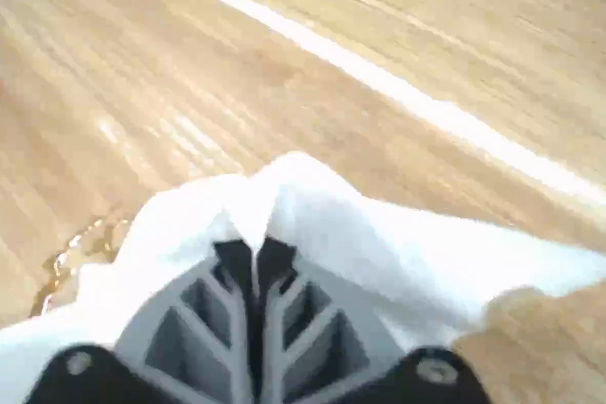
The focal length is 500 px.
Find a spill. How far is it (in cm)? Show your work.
Position in the image: (100, 239)
Edge pixels: (31, 311), (124, 215)
Span in pixels = √((124 − 31)² + (311 − 215)²) = 134 px
Real span ≈ 3.4 cm
Distance from the camera = focal length × real span ÷ span in pixels = 500 × 3.4 ÷ 134 = 12.7 cm
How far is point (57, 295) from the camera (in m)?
0.123
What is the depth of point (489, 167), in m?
0.124
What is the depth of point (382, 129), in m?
0.136
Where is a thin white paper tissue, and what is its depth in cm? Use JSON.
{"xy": [443, 267], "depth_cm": 11.3}
